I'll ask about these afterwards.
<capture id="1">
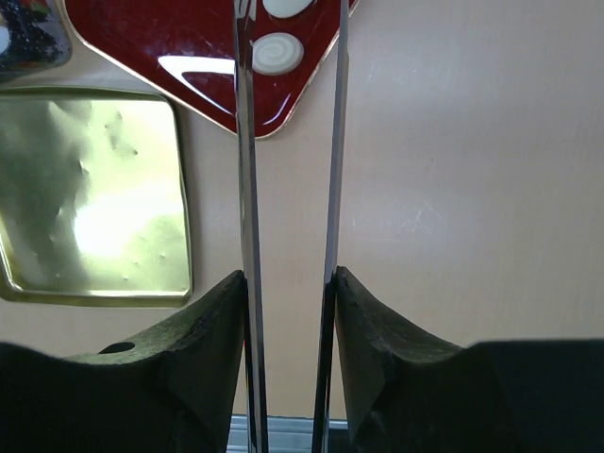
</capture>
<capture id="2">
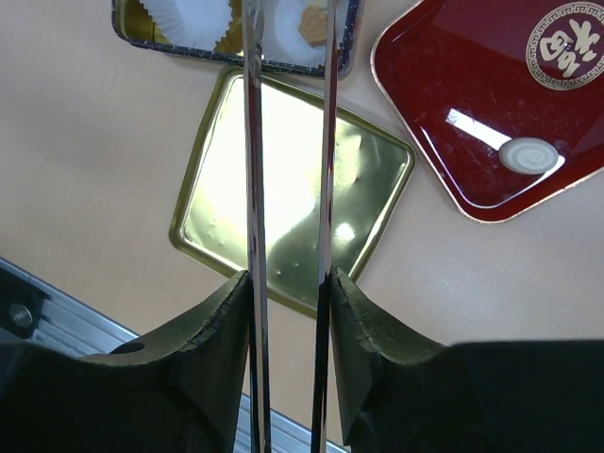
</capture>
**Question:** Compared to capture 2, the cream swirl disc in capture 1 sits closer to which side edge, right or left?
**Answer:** left

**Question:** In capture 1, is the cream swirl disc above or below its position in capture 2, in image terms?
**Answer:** above

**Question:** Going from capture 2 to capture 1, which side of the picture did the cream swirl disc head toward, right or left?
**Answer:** left

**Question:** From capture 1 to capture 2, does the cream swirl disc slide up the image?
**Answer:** no

